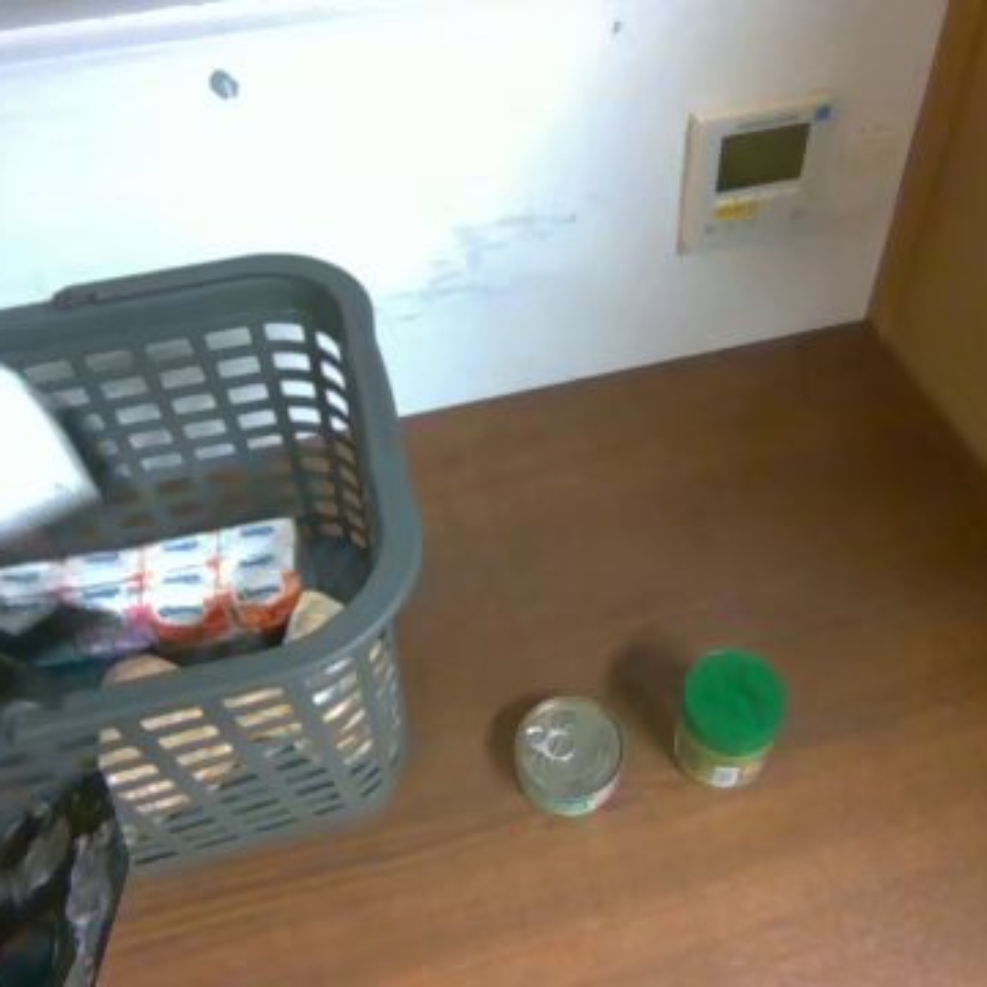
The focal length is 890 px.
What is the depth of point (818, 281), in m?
0.885
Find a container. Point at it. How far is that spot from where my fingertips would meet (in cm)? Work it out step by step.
Where the fingertips would meet: pixel (587, 816), depth ≈ 9.5 cm
Container: pixel (736, 689), depth ≈ 58.0 cm
Forward = object depth - fingertip depth = 58.0 - 9.5 = 48.5 cm
Right of the fingertips ≈ 9.6 cm
Down from the fingertips ≈ 9.5 cm
Straight-line distance = sqrt(forward^2 + right^2 + down^2) = sqrt(48.5^2 + 9.6^2 + 9.5^2) = 50.3 cm
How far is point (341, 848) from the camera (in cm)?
59.2
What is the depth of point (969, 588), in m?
0.733
